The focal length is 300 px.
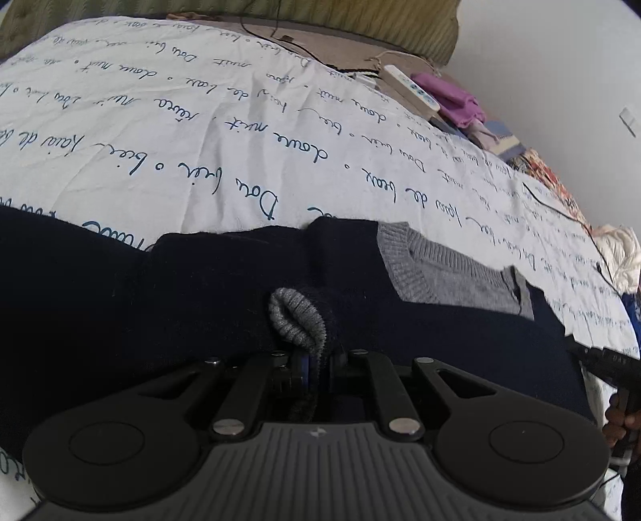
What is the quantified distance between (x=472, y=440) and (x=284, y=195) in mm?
173

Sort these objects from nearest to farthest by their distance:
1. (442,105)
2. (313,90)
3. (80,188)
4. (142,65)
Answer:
(80,188)
(142,65)
(313,90)
(442,105)

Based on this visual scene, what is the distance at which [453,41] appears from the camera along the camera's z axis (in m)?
1.34

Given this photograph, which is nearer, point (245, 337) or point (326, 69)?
point (245, 337)

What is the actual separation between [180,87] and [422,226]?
244 mm

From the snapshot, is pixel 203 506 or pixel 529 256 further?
pixel 529 256

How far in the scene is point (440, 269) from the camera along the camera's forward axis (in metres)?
0.21

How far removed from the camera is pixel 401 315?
0.17 m

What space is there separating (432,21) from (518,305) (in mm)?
1522

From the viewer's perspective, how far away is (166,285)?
115 millimetres

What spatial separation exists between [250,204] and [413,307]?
0.12 meters

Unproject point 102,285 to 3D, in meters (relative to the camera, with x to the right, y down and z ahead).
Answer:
(-0.096, 0.010, 0.108)

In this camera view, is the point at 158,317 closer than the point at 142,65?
Yes

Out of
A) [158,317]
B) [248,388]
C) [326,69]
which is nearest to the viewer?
[248,388]

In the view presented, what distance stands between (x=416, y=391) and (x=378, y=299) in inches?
3.57

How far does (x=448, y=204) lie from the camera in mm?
272

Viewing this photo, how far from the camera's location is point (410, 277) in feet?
0.63

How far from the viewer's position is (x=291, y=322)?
0.410 ft

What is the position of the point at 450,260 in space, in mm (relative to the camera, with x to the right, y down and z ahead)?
(107, -2, 225)

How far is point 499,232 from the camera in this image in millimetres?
297

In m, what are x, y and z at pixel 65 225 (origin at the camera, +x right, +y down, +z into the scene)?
(-0.132, -0.019, 0.113)

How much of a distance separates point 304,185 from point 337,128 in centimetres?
9.7

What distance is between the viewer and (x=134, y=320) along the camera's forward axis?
106 mm
